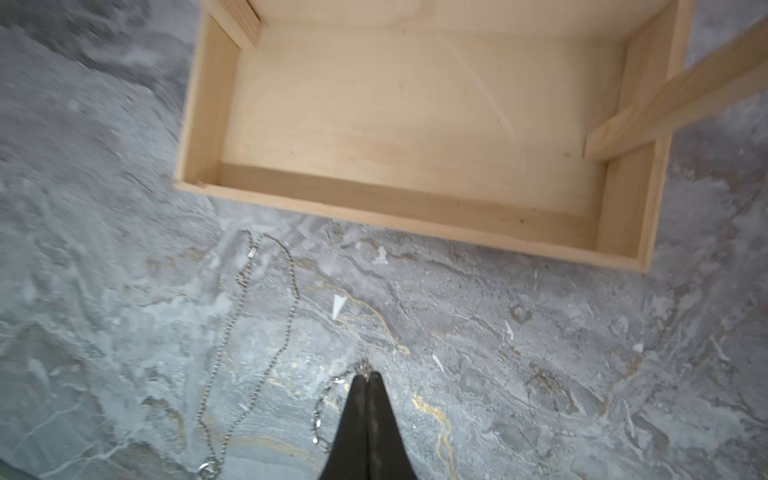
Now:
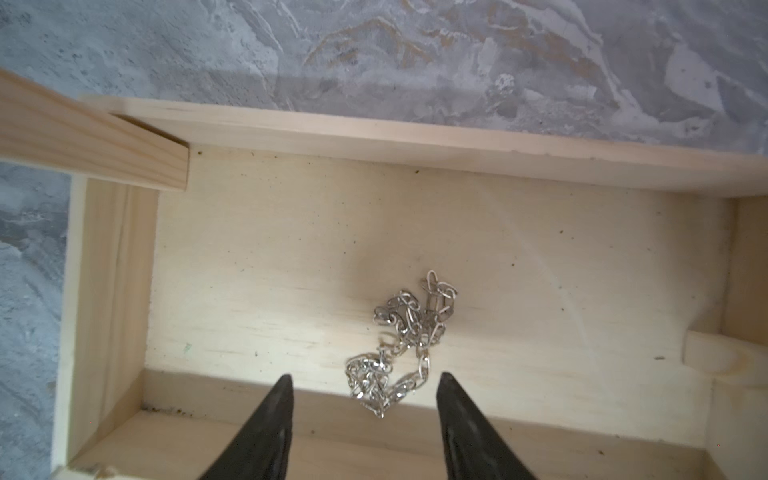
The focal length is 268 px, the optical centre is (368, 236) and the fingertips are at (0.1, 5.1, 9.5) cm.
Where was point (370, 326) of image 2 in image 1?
[367, 134]
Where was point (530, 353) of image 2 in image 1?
[474, 151]
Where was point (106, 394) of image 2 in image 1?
[203, 157]
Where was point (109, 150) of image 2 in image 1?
out of view
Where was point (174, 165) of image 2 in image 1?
[252, 27]
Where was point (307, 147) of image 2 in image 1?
[334, 13]
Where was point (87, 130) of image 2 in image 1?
out of view
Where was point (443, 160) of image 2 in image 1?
[415, 15]
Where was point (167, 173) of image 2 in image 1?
[250, 30]
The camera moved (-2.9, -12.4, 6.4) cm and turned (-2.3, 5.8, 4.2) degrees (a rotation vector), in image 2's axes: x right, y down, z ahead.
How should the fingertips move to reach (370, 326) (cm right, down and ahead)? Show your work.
In image 1: (367, 134)
Lens distortion: small, but non-square pixels can throw off triangulation
Depth: about 13.8 cm
Right of the camera: about 0.1 cm
Down from the camera: about 4.3 cm
From the fingertips = (right, down, depth) - fingertips = (0.1, 4.3, 13.8) - (0.1, 5.1, 9.5) = (0.0, -0.8, 4.3) cm
Would closing now pinch that exact spot? no
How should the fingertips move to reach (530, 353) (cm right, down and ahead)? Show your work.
In image 1: (474, 151)
Lens distortion: small
With the camera's turn undone = (474, 151) rotated by (2.3, -5.8, -4.2) degrees = (438, 136)
Disparity in y = 136 - 353 = -217 px
Pixels from centre = 136 - 236 = -100 px
Depth = (focal length * move down - pixels from centre * move ahead) / disparity = (268 * (-12.4) - (-100) * 6.4) / (-217) = (-3323.2 - (-640)) / (-217) = -2683.2 / (-217) = 12.4 cm
Right of the camera: about 7.5 cm
Down from the camera: about 5.0 cm
From the fingertips = (right, down, depth) - fingertips = (7.5, 5.0, 12.4) - (0.1, 5.1, 9.5) = (7.4, -0.1, 2.9) cm
Would closing now pinch that exact spot? no
